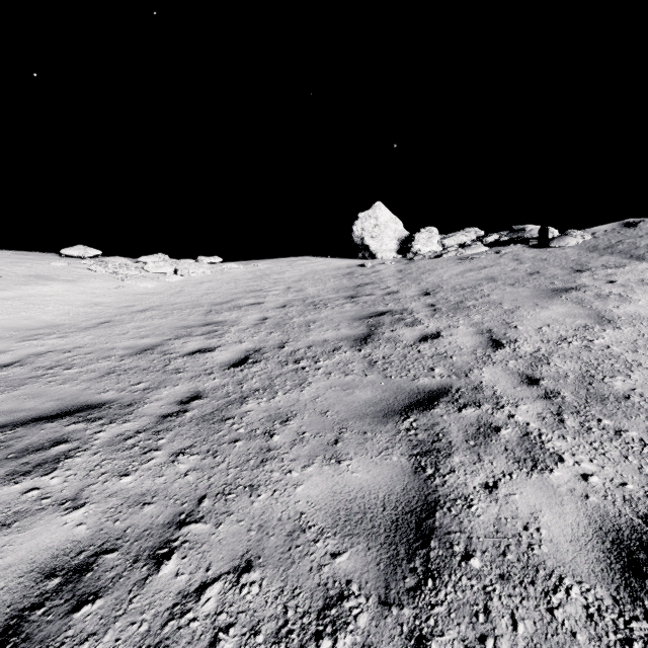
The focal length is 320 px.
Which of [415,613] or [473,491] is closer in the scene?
[415,613]

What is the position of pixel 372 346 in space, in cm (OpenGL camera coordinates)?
(82, -39, -553)

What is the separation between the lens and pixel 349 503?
2.18 metres

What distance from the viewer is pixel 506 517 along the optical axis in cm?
200

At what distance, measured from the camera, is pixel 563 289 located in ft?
24.5

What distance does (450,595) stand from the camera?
158cm

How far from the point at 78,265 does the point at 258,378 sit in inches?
571

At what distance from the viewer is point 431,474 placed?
2406 mm

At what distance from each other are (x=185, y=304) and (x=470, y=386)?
8.98 metres

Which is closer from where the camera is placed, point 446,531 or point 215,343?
point 446,531

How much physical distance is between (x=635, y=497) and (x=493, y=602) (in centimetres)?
133

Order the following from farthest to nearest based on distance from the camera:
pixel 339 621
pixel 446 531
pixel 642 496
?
pixel 642 496
pixel 446 531
pixel 339 621

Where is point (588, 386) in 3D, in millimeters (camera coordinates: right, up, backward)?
(2924, -688, -3578)

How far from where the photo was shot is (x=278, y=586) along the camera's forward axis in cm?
168

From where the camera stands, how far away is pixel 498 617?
4.86 feet

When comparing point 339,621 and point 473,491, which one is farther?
point 473,491

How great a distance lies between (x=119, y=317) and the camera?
28.9ft

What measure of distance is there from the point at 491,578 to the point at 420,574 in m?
0.35

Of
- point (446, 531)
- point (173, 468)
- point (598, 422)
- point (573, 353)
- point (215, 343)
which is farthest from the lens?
point (215, 343)

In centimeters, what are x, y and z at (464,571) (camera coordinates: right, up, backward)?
(73, -129, -169)

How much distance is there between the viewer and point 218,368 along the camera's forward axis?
5.17 metres

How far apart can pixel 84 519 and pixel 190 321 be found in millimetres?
6304

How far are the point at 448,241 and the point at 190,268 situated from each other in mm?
12803
